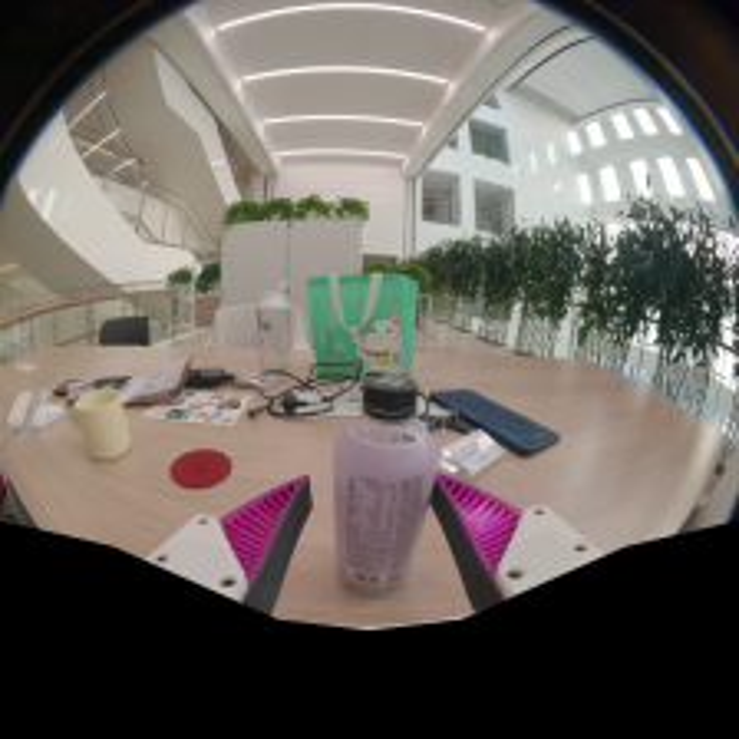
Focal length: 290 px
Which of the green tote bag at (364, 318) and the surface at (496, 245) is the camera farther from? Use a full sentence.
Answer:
Of the two, the green tote bag at (364, 318) and the surface at (496, 245), the farther is the surface at (496, 245).
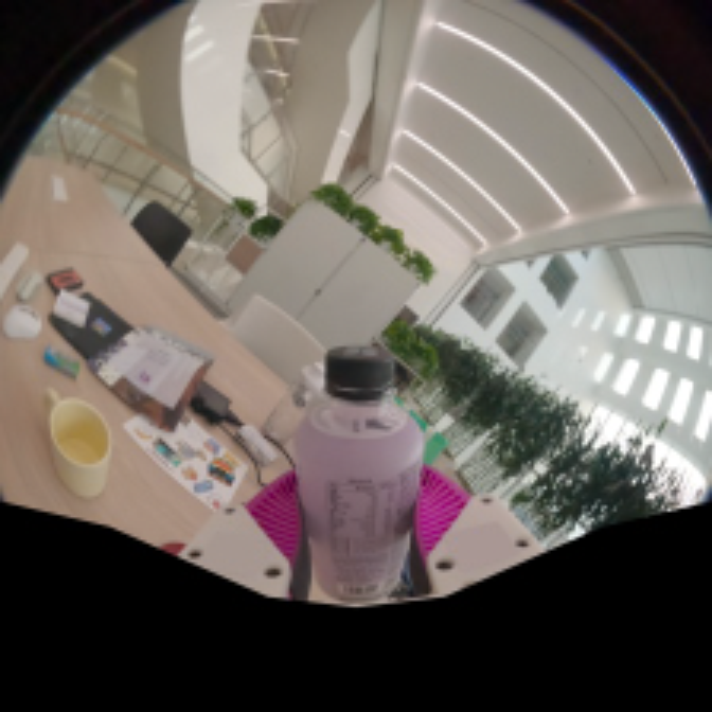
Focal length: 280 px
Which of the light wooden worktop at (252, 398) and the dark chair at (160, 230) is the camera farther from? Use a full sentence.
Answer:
Of the two, the light wooden worktop at (252, 398) and the dark chair at (160, 230), the farther is the dark chair.
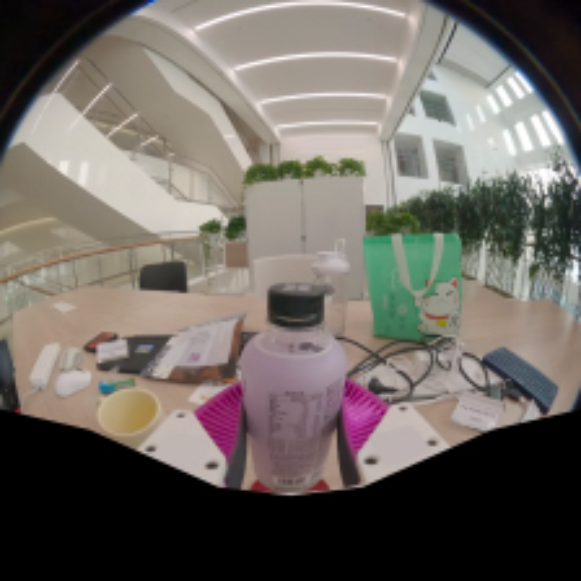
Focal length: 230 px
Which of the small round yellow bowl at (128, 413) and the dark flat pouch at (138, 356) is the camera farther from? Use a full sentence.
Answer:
Of the two, the small round yellow bowl at (128, 413) and the dark flat pouch at (138, 356), the farther is the dark flat pouch.
